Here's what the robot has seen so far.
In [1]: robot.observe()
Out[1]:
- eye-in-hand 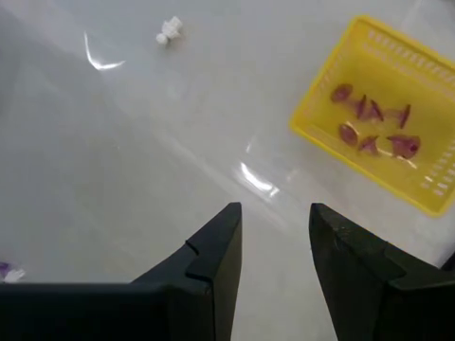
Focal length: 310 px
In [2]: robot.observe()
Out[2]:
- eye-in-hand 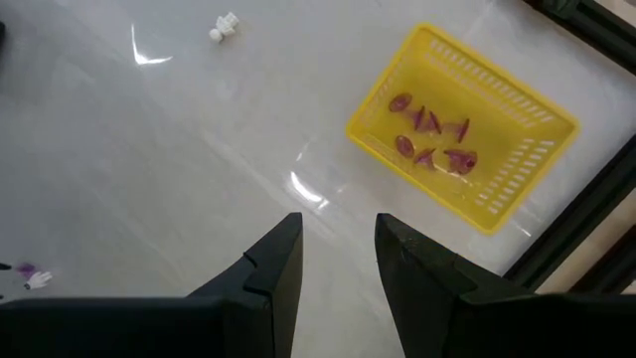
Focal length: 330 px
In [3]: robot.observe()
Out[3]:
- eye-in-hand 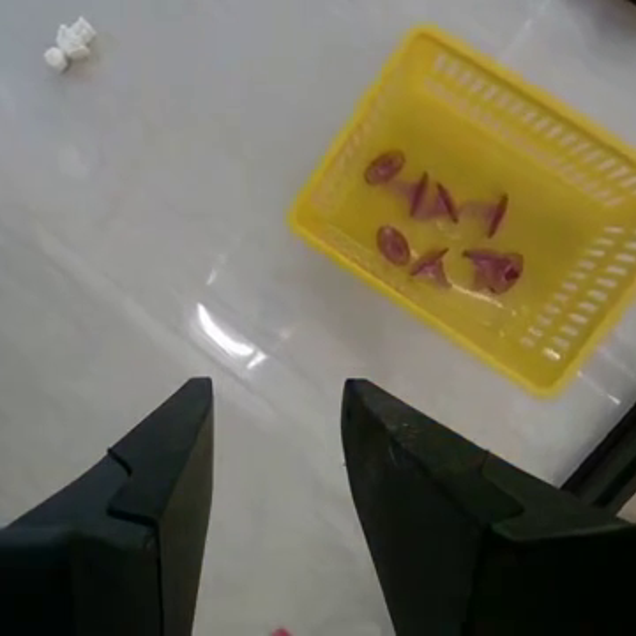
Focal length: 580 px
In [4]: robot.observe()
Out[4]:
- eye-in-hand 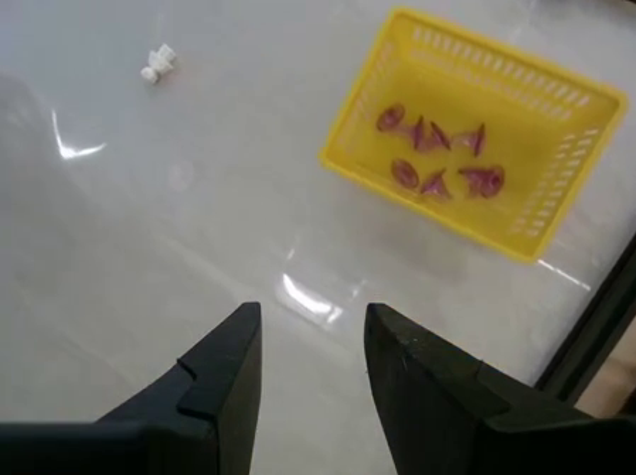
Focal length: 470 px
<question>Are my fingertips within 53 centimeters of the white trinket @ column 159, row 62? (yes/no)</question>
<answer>yes</answer>
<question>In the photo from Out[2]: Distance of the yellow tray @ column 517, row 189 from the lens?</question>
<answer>Its depth is about 26.8 centimeters.</answer>
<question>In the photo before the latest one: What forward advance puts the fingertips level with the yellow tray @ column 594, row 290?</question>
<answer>17.1 centimeters in the pointing direction.</answer>
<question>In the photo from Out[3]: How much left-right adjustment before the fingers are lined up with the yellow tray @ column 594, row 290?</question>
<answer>16.5 centimeters to the right, more or less.</answer>
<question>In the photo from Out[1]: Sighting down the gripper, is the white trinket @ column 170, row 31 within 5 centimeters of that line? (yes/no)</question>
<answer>no</answer>
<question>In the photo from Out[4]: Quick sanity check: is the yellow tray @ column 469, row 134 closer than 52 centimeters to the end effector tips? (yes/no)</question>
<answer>yes</answer>
